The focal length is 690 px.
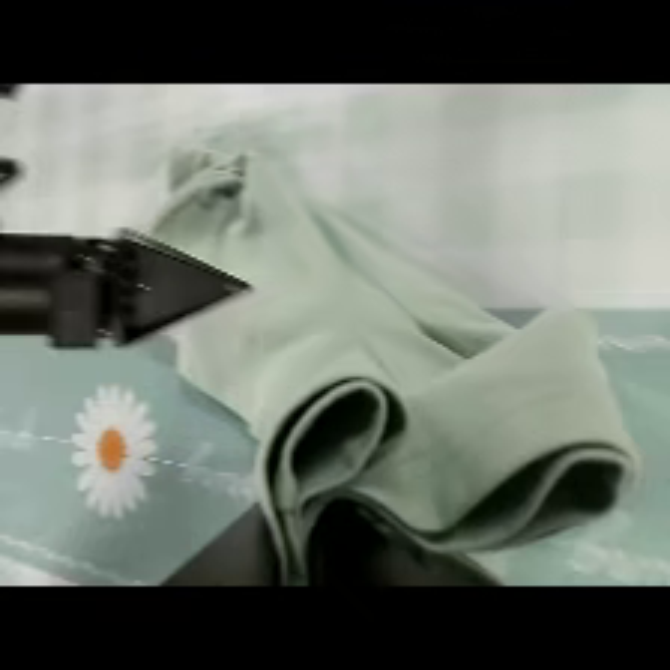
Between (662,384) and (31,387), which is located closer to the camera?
(662,384)

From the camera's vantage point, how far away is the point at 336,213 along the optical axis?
50.6 centimetres

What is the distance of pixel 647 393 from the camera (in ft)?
1.23

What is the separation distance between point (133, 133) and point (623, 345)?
484 millimetres

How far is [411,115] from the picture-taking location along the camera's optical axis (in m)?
0.48

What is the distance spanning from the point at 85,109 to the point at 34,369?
0.905 feet

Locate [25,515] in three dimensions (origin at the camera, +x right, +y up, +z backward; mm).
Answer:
(-278, -151, -720)

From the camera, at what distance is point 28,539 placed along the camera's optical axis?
713 millimetres

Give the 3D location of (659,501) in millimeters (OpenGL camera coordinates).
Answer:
(197, -69, -368)

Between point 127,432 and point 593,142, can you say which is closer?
point 593,142

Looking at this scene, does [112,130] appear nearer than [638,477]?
No

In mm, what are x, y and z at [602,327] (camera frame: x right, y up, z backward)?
(179, 26, -393)

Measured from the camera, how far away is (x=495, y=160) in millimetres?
440

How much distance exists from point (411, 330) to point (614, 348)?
0.12 m

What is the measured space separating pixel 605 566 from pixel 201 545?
312 millimetres

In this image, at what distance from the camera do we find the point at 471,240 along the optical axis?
0.45 metres

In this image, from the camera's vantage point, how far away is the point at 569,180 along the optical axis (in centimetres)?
41.2

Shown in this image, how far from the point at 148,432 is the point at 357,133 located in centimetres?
31.2

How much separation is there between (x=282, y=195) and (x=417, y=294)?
14.2 centimetres

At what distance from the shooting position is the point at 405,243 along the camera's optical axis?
1.550ft

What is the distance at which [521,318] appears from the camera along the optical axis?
421 millimetres
